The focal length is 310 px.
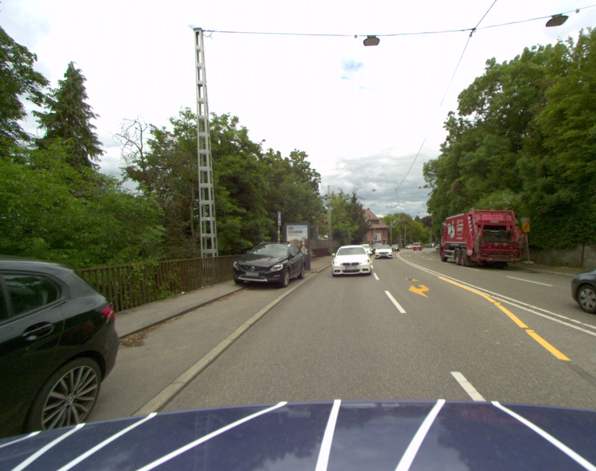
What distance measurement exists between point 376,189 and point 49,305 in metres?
38.5

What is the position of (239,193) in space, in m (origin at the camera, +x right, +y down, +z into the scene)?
(-3.51, -2.64, 20.39)

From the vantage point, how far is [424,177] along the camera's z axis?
1824 inches

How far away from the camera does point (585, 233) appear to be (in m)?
13.0

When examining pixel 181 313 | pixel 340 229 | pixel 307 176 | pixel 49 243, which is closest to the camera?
pixel 181 313

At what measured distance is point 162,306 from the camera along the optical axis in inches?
313

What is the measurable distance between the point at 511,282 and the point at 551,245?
7561 mm

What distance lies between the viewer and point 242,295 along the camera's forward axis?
389 inches

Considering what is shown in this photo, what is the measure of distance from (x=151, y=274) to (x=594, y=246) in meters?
18.0

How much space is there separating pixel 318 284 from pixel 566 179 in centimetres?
1334

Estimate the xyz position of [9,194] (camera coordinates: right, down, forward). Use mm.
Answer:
(-5933, -826, 7367)

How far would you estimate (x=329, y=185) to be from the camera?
4055cm

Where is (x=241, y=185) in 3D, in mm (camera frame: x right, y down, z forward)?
(-3214, -3013, 19314)

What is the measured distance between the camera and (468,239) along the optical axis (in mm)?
17606

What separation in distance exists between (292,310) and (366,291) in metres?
3.26

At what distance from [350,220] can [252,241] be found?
29602mm

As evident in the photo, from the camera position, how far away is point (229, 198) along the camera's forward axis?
19.2 m

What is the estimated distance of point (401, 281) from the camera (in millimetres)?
12089

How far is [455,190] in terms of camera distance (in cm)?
2938

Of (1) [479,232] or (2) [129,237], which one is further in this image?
(1) [479,232]

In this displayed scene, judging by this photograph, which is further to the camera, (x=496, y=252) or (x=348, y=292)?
(x=496, y=252)

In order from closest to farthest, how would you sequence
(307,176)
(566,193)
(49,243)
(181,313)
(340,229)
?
(181,313), (49,243), (566,193), (307,176), (340,229)

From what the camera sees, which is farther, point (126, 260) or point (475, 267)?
point (475, 267)
